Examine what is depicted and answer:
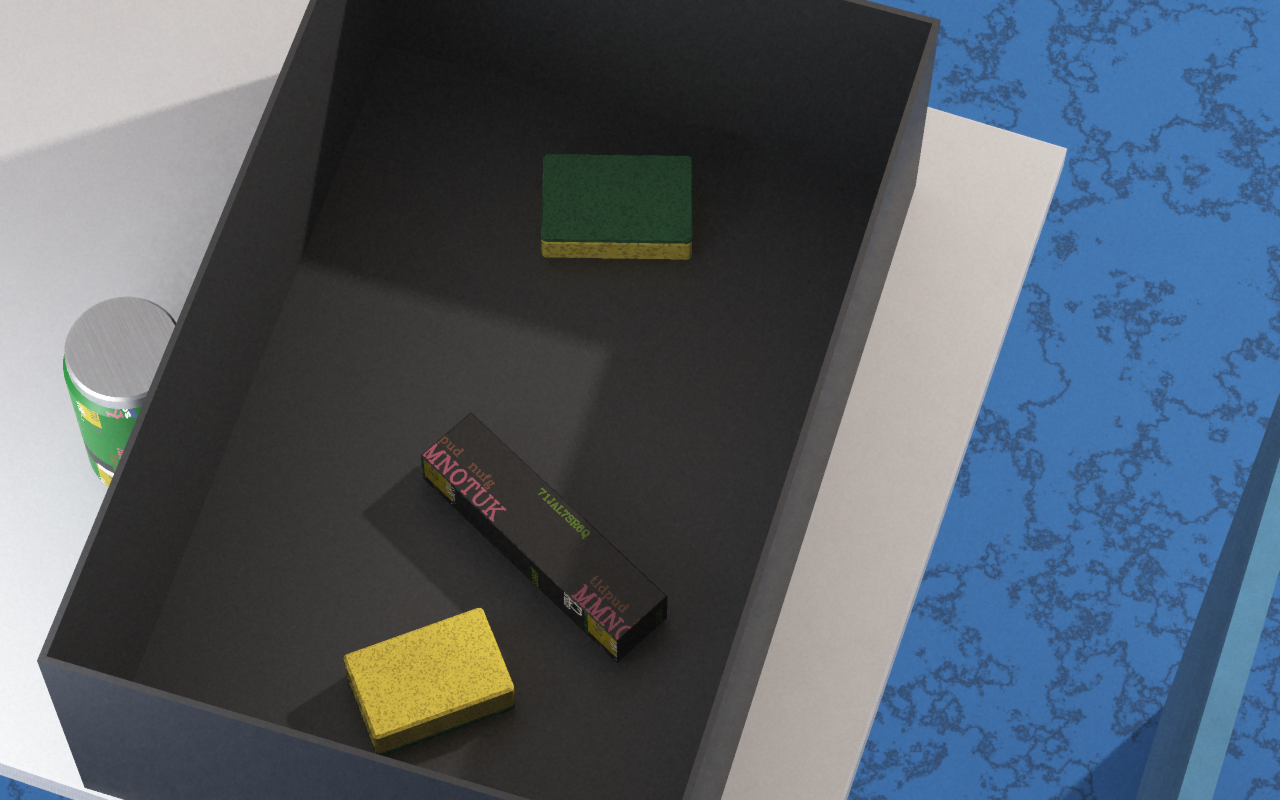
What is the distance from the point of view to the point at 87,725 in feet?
7.43

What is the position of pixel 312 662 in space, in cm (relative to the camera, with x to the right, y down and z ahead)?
(-21.8, 17.4, 241.8)

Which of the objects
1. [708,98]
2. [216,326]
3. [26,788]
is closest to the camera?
[216,326]

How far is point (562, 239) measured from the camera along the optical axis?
2529 mm

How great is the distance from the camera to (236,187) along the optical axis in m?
2.33

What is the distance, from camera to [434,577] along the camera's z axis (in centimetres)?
244.6

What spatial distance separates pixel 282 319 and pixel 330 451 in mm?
108

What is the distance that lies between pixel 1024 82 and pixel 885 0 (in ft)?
0.56

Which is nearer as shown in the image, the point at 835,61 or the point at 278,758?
the point at 278,758

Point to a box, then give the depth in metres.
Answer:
[544, 537], 2.417 metres

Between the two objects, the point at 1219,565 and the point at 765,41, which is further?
the point at 1219,565

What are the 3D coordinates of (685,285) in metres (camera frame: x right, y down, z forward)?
(0.032, -0.080, 2.546)

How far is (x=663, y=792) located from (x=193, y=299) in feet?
1.46

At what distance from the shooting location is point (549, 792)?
2.38 metres

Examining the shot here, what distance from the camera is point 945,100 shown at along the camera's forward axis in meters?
3.71

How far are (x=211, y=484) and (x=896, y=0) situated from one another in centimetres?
148.2

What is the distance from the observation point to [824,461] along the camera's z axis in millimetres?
2455

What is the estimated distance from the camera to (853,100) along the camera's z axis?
2.50 meters
